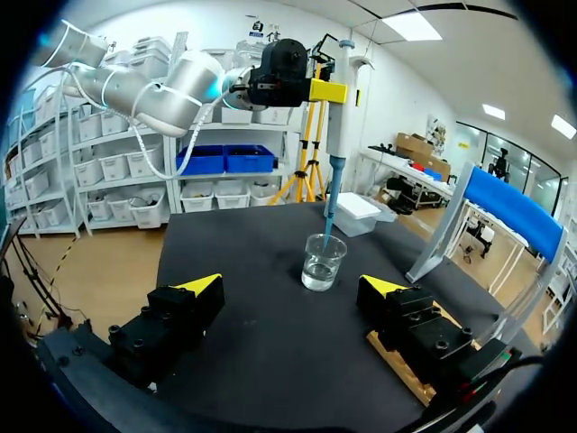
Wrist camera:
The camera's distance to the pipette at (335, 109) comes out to 19.0 centimeters.
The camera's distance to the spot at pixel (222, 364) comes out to 16.8 centimeters.
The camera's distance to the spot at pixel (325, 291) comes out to 30.7 centimeters.
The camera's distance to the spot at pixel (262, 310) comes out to 25.9 centimeters.
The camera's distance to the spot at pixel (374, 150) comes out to 214.4 centimeters.
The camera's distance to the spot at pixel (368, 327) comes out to 24.1 centimeters.
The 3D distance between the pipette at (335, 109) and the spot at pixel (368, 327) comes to 30.9 centimeters.
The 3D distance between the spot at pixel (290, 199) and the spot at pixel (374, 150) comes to 123.3 centimeters.
